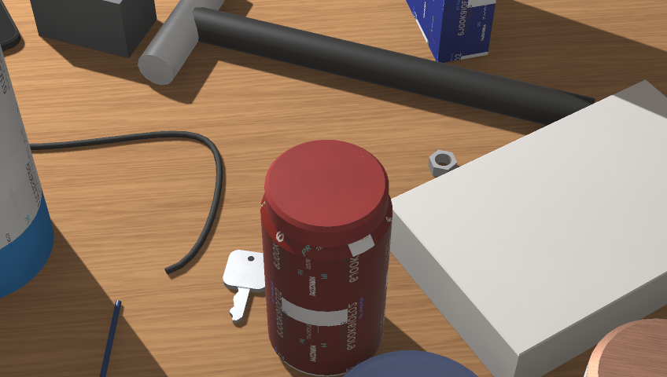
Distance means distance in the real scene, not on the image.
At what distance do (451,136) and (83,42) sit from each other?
27.2cm

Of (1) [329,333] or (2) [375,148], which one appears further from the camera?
(2) [375,148]

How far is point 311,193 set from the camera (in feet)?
1.70

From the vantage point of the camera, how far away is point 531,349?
0.57 metres

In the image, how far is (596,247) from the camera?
0.61 m

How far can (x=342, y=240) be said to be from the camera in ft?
1.68

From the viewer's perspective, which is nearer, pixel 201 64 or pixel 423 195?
pixel 423 195

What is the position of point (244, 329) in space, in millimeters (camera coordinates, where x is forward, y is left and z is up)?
(621, 51, -81)

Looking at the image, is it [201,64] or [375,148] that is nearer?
[375,148]

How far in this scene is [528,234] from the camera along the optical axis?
61.8cm

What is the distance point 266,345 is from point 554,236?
0.17 metres

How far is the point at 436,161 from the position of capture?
27.80 inches

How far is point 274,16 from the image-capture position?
2.644 feet

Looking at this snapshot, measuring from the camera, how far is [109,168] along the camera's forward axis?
70.3 centimetres

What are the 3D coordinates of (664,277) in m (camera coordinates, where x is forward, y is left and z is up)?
(0.603, -0.184, -0.050)

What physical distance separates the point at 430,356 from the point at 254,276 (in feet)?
0.39

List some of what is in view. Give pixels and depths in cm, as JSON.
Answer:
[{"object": "jar", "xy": [326, 255], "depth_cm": 51.6}]

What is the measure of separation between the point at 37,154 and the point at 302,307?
25.4 cm
